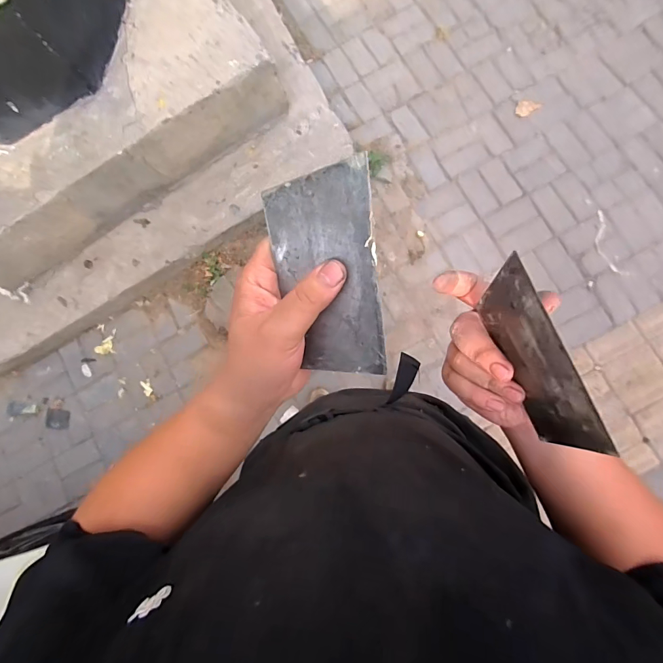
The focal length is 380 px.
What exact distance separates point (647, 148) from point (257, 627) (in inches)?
76.91

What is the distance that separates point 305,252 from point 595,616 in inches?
10.96

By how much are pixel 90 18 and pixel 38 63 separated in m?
0.21

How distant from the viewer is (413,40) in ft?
5.39

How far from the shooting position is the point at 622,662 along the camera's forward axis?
198 millimetres

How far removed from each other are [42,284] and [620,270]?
2161 mm

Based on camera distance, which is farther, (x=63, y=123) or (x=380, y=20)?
(x=380, y=20)

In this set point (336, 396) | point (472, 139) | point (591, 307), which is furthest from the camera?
point (472, 139)

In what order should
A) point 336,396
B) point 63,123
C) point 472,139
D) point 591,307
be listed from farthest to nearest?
point 472,139, point 591,307, point 63,123, point 336,396

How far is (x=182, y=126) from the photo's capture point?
1245mm

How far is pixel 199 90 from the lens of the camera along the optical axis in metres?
1.24

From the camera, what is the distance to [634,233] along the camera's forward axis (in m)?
1.50

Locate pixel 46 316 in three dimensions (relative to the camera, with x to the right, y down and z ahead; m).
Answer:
(-1.117, -0.059, 1.493)

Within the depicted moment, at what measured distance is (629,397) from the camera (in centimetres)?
137.4

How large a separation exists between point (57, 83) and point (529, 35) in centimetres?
175.4

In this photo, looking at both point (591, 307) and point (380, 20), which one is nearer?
point (591, 307)

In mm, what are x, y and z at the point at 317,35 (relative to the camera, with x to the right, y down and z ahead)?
(-62, -1278, 1686)

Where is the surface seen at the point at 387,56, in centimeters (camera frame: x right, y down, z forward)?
(23.6, -116.2, 164.9)

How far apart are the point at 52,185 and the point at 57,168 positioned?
0.189ft

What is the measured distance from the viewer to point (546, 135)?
153.6 centimetres

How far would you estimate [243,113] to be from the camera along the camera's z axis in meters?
1.34

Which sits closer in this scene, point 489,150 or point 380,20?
point 489,150

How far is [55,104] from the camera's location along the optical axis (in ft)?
3.95
